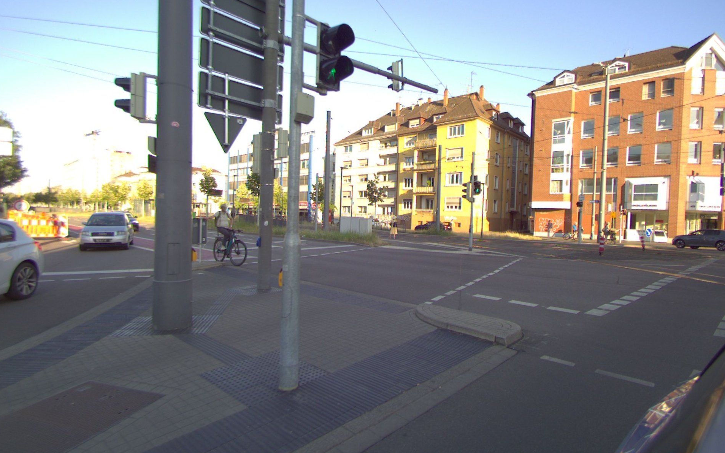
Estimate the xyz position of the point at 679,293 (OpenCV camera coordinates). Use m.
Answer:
(6.67, 1.37, 8.04)

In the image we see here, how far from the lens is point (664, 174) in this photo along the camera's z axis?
38143 millimetres

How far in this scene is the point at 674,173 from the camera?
37.6 m

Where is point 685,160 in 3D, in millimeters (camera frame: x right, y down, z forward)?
(31345, -6187, 36934)

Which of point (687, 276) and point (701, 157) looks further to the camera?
point (701, 157)

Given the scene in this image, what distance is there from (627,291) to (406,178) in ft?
184

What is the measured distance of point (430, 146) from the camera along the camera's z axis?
55.0 metres

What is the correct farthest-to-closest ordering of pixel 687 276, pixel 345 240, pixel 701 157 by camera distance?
1. pixel 701 157
2. pixel 345 240
3. pixel 687 276

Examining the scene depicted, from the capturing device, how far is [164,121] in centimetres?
490

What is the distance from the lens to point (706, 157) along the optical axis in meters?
36.9

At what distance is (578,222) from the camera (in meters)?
39.8

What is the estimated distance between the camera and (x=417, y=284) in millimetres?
8535

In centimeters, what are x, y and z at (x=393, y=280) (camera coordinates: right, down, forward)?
(74, 123, 901)

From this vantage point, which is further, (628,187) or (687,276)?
(628,187)

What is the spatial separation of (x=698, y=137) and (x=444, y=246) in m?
34.9

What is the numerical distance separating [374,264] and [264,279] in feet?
15.8

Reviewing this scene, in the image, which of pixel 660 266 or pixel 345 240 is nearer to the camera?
pixel 660 266

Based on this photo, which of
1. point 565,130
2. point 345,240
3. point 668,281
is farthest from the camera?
point 565,130

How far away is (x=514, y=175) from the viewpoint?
58825 mm

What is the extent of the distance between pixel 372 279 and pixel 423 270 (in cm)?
227

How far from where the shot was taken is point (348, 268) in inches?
431

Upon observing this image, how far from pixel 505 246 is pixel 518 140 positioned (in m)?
44.6

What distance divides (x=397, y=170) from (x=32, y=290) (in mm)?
57737
